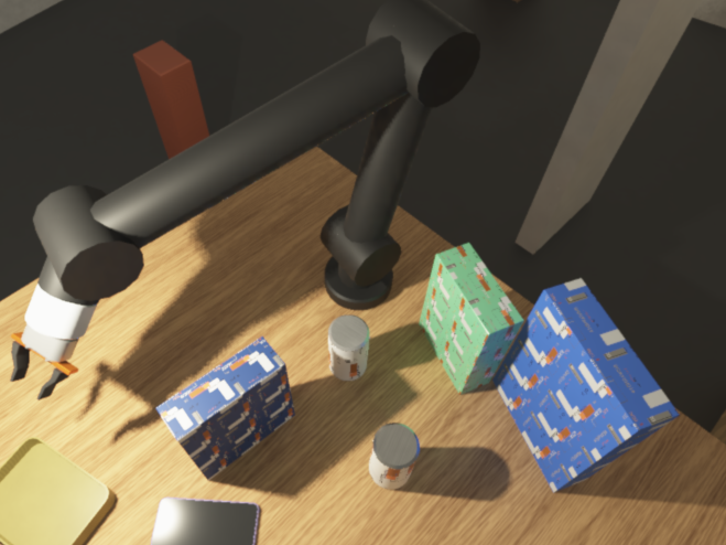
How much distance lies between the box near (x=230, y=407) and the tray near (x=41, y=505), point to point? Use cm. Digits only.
37.0
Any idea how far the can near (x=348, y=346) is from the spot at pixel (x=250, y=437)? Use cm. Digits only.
20.7
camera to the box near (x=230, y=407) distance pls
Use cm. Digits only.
72.0
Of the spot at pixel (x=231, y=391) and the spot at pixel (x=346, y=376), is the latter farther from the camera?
Yes.
